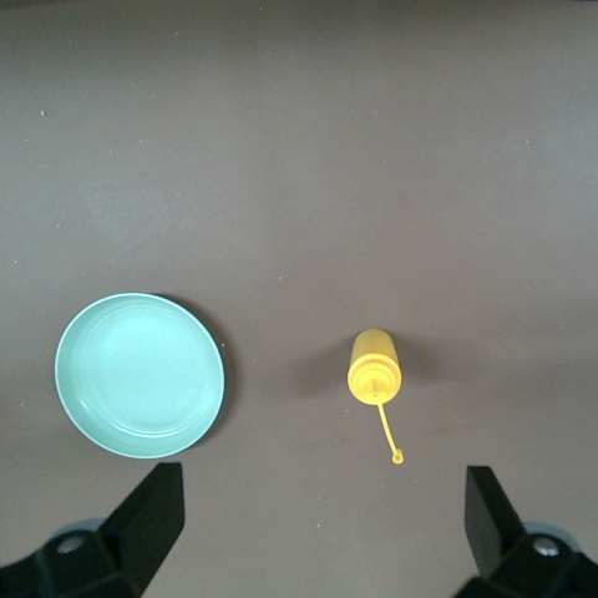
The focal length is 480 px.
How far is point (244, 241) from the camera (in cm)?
55.7
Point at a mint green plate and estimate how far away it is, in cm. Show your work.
Position in the image: (140, 370)
Edges: (55, 375), (224, 375)
Apparent size = 224 - 55 = 169 px
True size: about 19.9 cm
Distance = focal length * true size / apparent size = 480 * 19.9 / 169 = 56.5 cm
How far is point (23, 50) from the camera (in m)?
0.534
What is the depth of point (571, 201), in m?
0.541
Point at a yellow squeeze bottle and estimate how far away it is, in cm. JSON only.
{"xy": [375, 374], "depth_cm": 42.0}
